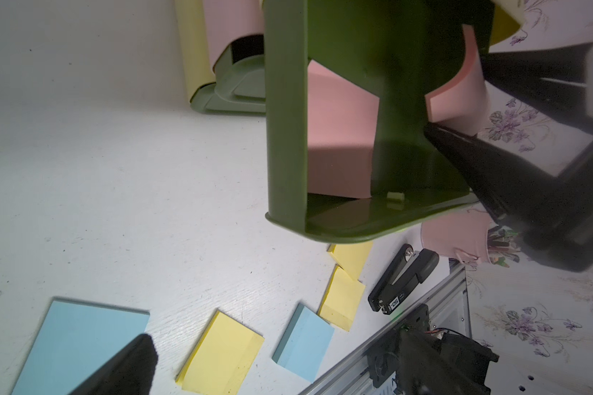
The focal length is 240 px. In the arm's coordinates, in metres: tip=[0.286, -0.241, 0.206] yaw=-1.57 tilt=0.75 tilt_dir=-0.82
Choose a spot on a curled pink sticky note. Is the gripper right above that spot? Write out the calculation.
Curled pink sticky note: pixel (232, 13)
Spot straight below the gripper: (179, 263)
Gap right in the picture ≈ 0.002 m
Gap up in the picture ≈ 0.164 m
Picture right, in the arm's axes = (cos(yaw), sin(yaw)) = (cos(-1.57), sin(-1.57)) = (0.001, -1.000)
Picture up, in the arm's axes = (-sin(yaw), cos(yaw)) = (1.000, 0.001)
Move = gap right * picture right + gap up * picture up = 0.002 * (0.001, -1.000) + 0.164 * (1.000, 0.001) = (0.164, -0.002) m
New position = tip + move = (0.286, -0.241) + (0.164, -0.002) = (0.450, -0.243) m
Distance to move = sqrt(0.164^2 + (-0.002)^2) = 0.164 m
Lined up (within 0.02 m)? 0.164 >= 0.02, so no
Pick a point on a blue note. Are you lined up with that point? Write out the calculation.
Blue note: pixel (299, 352)
Spot straight below the gripper: (179, 263)
Gap right in the picture ≈ 0.155 m
Gap up in the picture ≈ -0.130 m
Picture right, in the arm's axes = (cos(yaw), sin(yaw)) = (cos(-1.57), sin(-1.57)) = (0.001, -1.000)
Picture up, in the arm's axes = (-sin(yaw), cos(yaw)) = (1.000, 0.001)
Move = gap right * picture right + gap up * picture up = 0.155 * (0.001, -1.000) + (-0.130) * (1.000, 0.001) = (-0.130, -0.155) m
New position = tip + move = (0.286, -0.241) + (-0.130, -0.155) = (0.156, -0.396) m
Distance to move = sqrt((-0.130)^2 + (-0.155)^2) = 0.202 m
Lined up (within 0.02 m)? 0.202 >= 0.02, so no
